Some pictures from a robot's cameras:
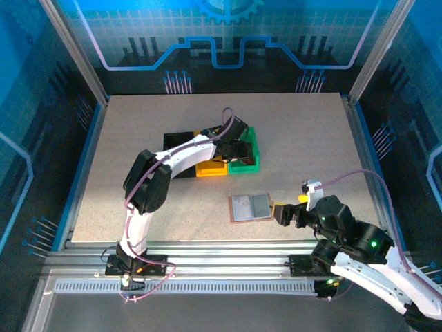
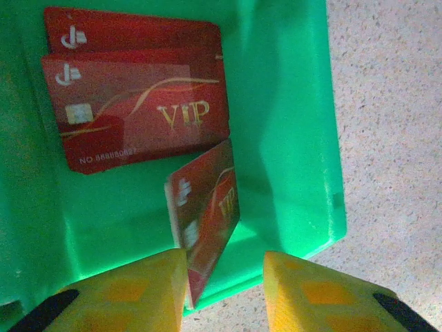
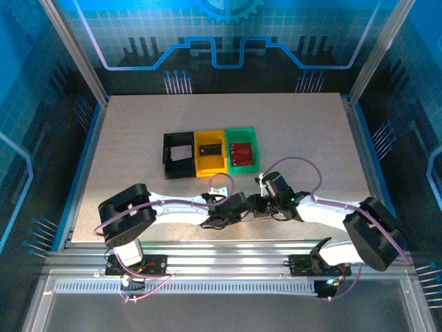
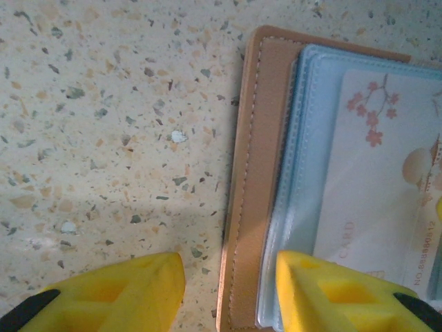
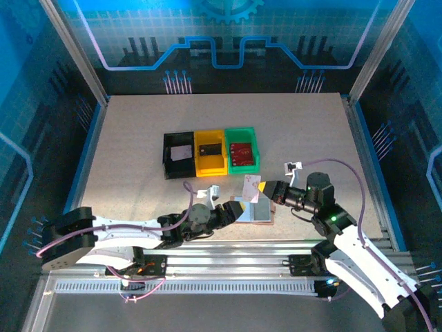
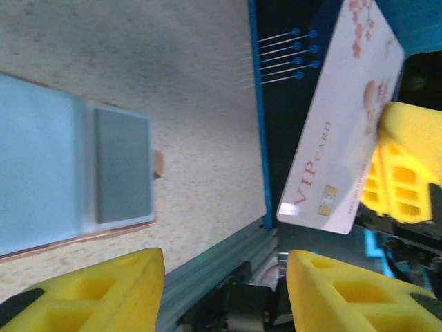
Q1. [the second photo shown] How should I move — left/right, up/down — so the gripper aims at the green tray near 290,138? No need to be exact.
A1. right 3 centimeters, up 3 centimeters

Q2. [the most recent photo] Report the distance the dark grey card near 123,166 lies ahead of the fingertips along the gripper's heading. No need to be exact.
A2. ~12 centimeters

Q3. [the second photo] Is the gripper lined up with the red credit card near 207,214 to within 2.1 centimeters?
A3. yes

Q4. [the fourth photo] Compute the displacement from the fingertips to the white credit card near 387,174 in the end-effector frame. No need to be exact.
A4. right 5 centimeters, up 3 centimeters, forward 1 centimeter

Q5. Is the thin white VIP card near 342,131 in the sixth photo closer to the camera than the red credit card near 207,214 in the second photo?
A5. yes

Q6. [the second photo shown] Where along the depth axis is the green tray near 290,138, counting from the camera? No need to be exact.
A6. ~12 centimeters

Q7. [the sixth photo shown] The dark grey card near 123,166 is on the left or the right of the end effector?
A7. left

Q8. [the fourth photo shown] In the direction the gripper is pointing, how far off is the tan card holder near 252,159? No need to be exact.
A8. ~1 centimeter

